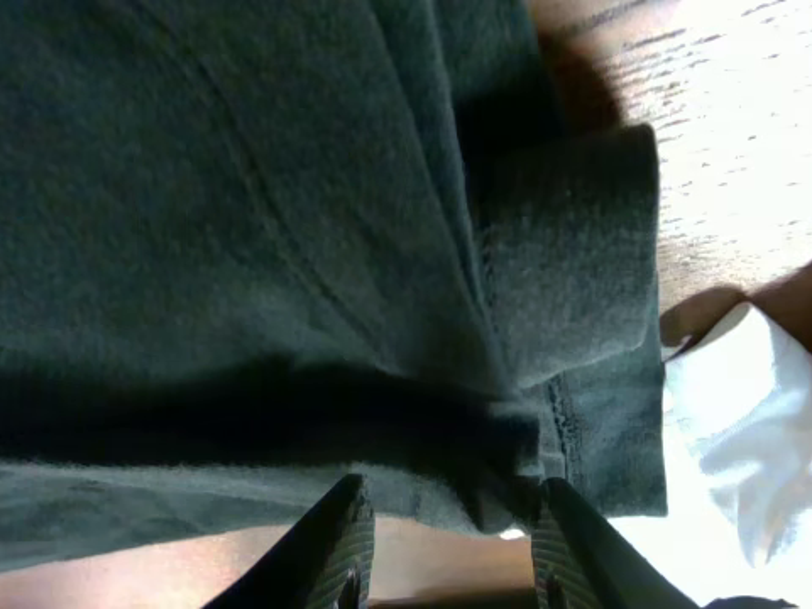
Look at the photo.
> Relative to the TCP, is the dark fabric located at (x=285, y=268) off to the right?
No
